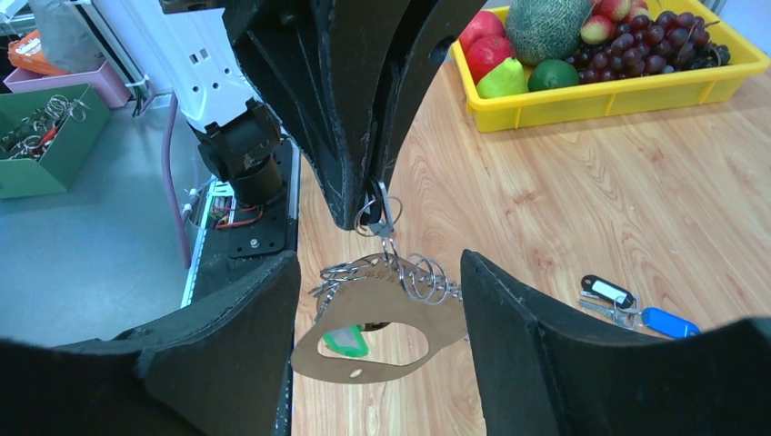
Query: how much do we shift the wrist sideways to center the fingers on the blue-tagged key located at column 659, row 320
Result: 26.7 cm right
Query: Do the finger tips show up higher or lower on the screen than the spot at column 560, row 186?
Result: lower
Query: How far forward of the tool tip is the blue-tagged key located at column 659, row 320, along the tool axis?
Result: 7.6 cm
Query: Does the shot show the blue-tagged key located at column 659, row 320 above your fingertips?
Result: no
